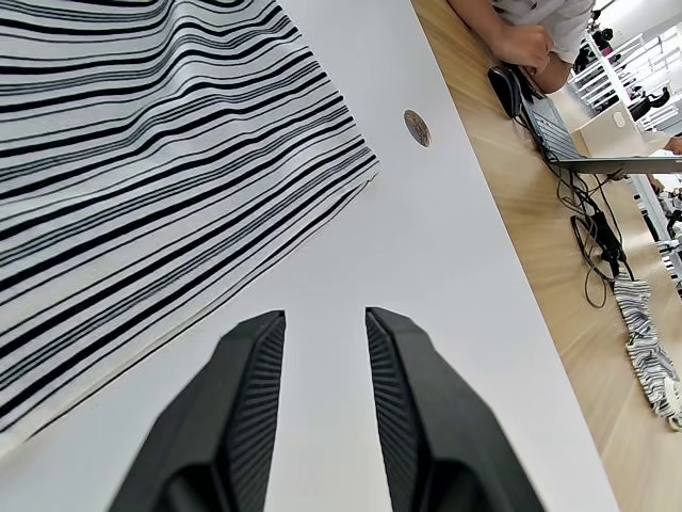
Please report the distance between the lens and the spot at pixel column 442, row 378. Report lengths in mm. About 67 millimetres.
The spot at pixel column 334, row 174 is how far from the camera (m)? I'd estimate 0.252 metres.
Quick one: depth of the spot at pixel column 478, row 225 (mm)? Roughly 382 millimetres from the viewpoint.
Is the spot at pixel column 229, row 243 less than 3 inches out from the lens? No.
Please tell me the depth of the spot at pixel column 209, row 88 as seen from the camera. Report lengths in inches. It's roughly 8.0 inches from the lens.
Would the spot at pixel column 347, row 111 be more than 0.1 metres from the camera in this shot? Yes.
